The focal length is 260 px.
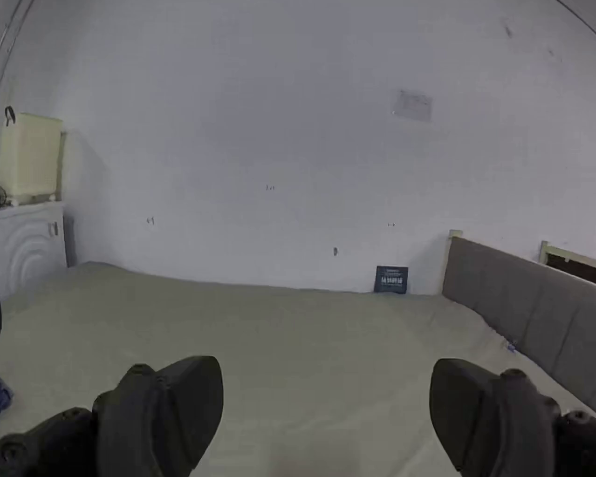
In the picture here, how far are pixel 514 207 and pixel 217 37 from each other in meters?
1.96

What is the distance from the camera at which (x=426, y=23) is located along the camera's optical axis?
3.468 feet

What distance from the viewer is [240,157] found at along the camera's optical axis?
1229mm

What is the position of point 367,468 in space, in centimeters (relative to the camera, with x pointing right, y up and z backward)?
(10.8, -40.2, -33.5)

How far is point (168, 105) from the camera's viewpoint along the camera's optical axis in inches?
46.76

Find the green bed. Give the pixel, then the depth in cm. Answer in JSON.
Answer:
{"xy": [267, 344], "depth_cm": 74.9}

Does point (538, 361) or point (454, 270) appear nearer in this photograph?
point (538, 361)

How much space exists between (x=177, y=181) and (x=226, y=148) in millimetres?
301

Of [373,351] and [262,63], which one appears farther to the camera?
[262,63]

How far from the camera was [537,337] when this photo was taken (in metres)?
0.53

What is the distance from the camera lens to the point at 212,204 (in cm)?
126.7

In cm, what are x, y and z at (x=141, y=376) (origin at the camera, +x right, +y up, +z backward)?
(-5.4, -4.5, -7.2)

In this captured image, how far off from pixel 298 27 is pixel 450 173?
1.12m

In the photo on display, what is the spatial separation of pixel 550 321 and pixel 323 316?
77.9cm

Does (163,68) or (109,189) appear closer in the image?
(163,68)

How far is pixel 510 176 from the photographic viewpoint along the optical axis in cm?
119.8

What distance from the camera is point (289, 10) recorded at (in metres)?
1.08

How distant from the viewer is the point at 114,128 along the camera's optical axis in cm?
121.0
